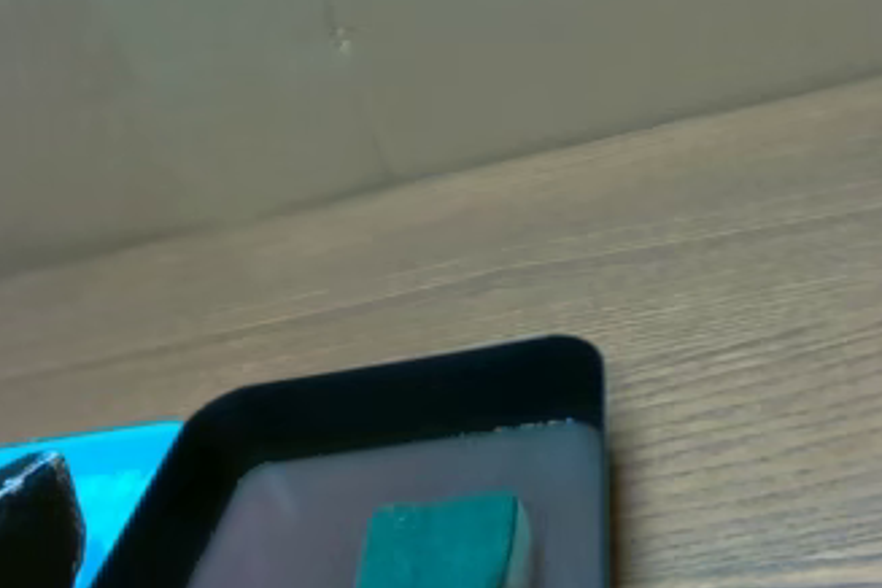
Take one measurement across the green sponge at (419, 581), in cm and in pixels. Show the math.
Real size ≈ 5.7 cm
Edges: (357, 581), (527, 581)
Size in the image = 527 - 357 = 170 px
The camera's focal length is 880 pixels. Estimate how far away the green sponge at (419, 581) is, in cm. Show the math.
Depth = focal length · real size / size in the image = 880 · 5.7 / 170 = 29.5 cm
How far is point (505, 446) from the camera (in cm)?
37.0
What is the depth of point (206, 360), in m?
0.507
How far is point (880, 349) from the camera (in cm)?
36.2
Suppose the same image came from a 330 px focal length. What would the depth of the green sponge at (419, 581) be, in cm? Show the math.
Depth = focal length · real size / size in the image = 330 · 5.7 / 170 = 11.1 cm
